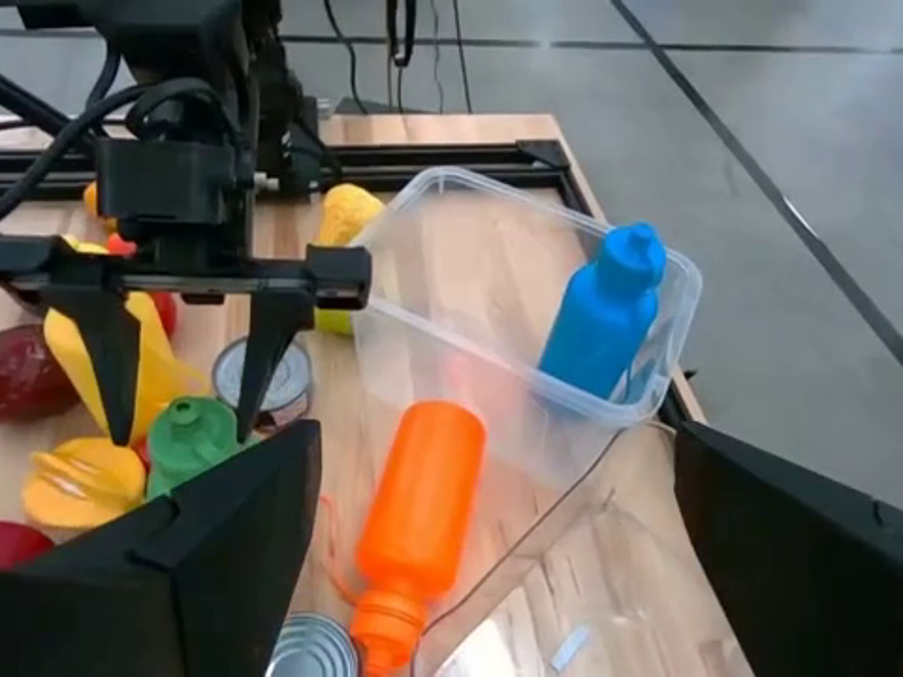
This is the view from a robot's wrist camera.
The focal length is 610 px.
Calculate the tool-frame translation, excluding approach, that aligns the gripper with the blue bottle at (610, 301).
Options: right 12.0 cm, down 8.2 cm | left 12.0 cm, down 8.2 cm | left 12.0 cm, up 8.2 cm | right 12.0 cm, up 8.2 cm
right 12.0 cm, down 8.2 cm
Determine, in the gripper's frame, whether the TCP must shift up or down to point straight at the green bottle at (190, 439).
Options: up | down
down
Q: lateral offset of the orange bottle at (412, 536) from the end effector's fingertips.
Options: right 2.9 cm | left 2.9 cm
left 2.9 cm
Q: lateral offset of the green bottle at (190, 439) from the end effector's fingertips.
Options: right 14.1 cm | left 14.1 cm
left 14.1 cm
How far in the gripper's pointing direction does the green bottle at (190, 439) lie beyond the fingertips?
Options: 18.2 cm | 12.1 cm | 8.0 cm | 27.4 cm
18.2 cm
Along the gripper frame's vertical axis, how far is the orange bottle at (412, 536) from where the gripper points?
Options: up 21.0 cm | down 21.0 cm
down 21.0 cm
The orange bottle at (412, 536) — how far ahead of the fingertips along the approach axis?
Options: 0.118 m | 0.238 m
0.238 m
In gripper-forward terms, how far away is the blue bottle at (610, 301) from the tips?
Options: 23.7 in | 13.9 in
13.9 in
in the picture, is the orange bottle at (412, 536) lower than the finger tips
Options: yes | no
yes
